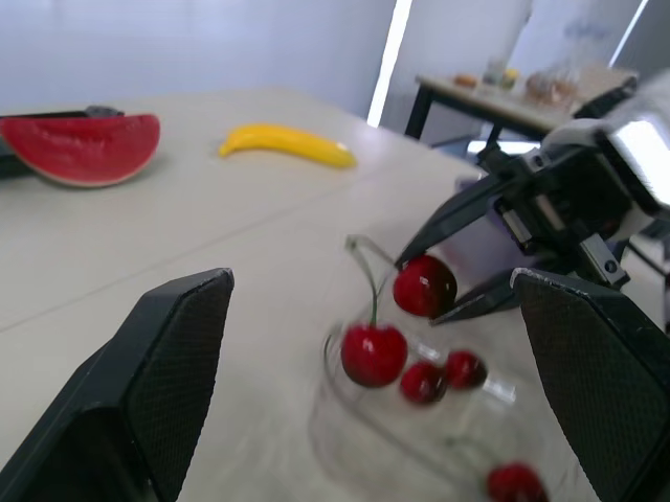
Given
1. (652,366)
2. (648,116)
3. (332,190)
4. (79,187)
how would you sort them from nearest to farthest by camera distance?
(652,366), (648,116), (79,187), (332,190)

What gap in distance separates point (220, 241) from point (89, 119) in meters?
0.178

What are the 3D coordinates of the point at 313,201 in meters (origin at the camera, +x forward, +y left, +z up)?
(0.485, 0.027, 0.061)

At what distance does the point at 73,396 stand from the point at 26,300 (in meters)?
0.276

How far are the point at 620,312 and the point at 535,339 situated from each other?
0.024 m

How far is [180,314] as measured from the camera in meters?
0.071

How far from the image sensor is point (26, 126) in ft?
1.196

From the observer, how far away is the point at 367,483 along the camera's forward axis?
0.226 meters

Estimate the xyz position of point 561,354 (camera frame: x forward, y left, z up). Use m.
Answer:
(0.081, -0.045, -0.020)

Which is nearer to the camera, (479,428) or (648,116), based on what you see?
(648,116)

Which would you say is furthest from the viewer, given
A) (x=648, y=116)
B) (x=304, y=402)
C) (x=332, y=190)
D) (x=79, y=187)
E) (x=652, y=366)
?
(x=332, y=190)

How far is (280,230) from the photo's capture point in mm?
415

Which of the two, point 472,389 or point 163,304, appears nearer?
point 163,304

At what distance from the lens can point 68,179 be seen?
39.1 cm

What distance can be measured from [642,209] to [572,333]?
0.137 m

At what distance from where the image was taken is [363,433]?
250 millimetres

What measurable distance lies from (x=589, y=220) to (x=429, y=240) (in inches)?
2.79

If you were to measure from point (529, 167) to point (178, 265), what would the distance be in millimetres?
270

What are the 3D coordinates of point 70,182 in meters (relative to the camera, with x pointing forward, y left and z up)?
(0.394, 0.257, 0.069)

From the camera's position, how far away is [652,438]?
61 mm

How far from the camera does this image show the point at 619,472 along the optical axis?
2.56 inches

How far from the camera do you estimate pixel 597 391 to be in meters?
0.071

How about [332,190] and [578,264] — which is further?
[332,190]
